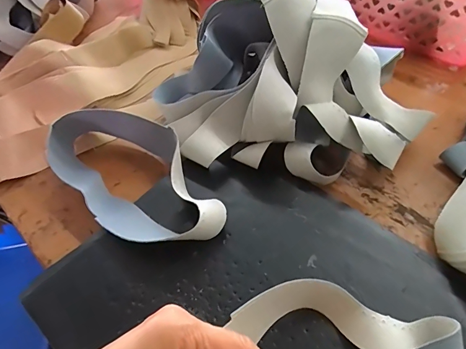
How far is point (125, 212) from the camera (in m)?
0.409
